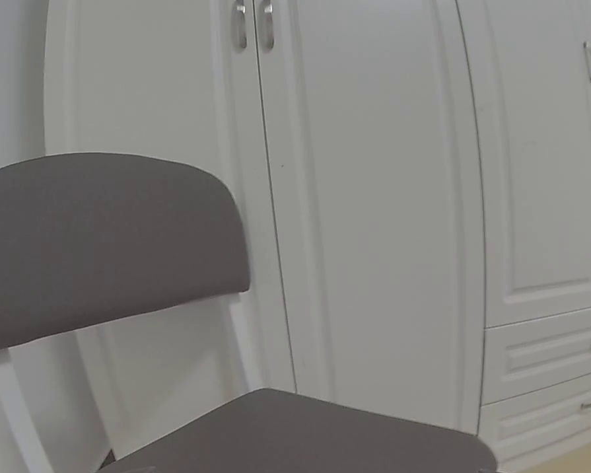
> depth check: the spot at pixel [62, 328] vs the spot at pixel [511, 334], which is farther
the spot at pixel [511, 334]
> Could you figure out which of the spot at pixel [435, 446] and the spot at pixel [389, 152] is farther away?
the spot at pixel [389, 152]
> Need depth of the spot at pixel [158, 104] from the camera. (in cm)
56 centimeters
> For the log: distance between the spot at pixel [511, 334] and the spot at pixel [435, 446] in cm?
46 centimeters
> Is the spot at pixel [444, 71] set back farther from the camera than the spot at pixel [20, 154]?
no
